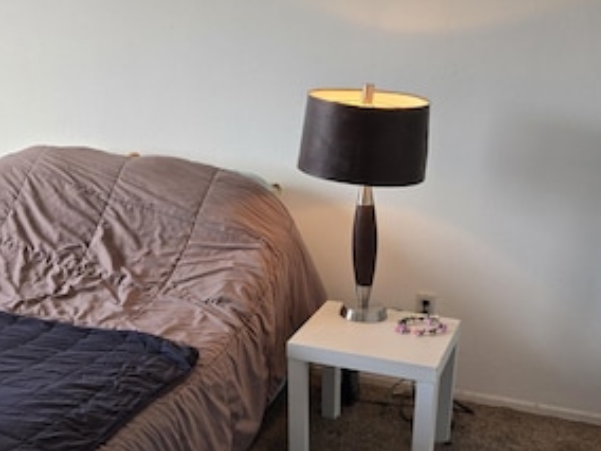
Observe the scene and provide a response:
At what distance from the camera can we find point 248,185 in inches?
127

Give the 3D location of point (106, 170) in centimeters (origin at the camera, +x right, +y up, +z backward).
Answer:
(-73, 21, -325)

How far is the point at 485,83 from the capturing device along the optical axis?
312 centimetres

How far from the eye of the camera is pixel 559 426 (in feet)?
10.5

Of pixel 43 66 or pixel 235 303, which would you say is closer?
pixel 235 303

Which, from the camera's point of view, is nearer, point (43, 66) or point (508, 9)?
point (508, 9)

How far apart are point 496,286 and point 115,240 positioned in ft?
4.49

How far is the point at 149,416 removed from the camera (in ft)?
6.98

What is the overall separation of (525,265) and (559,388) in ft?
1.49

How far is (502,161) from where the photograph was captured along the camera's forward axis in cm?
315

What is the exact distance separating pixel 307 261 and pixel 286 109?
584 mm

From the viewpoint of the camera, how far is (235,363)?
8.42 feet

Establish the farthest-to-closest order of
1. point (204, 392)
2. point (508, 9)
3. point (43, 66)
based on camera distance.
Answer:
point (43, 66) → point (508, 9) → point (204, 392)

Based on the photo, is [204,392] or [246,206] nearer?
[204,392]

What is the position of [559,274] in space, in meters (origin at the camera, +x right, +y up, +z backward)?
(0.88, -0.16, -3.18)

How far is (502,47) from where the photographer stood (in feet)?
10.1

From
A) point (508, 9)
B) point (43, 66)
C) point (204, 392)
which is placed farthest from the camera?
point (43, 66)

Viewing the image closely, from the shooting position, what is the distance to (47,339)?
2.45m

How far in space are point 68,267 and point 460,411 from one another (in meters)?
1.48

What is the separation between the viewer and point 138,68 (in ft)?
11.4

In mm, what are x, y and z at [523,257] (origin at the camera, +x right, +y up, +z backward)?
(771, -107, -3209)

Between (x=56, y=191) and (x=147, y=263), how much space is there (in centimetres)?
52

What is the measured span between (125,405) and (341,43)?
65.9 inches
